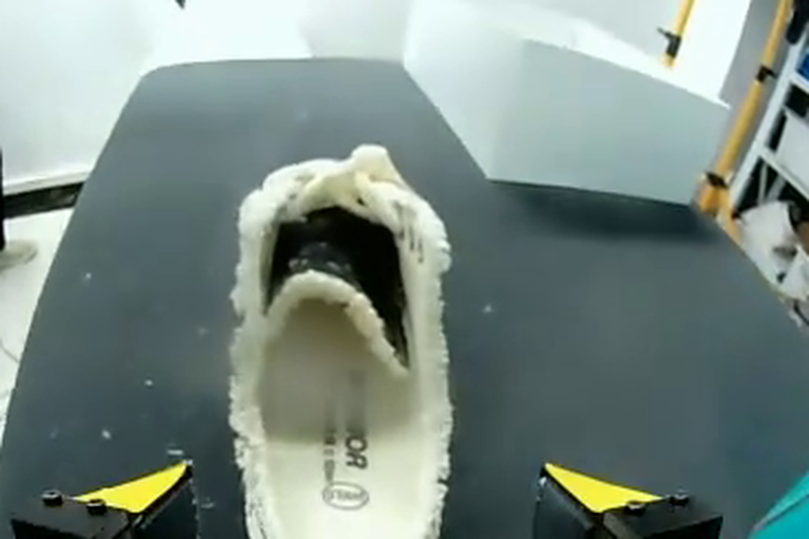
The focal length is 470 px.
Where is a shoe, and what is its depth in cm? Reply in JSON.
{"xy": [334, 339], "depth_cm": 20.9}
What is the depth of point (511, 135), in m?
0.386
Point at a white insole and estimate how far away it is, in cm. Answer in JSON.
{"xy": [334, 449], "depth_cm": 18.3}
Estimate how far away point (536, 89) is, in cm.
35.4
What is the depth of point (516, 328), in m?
0.282
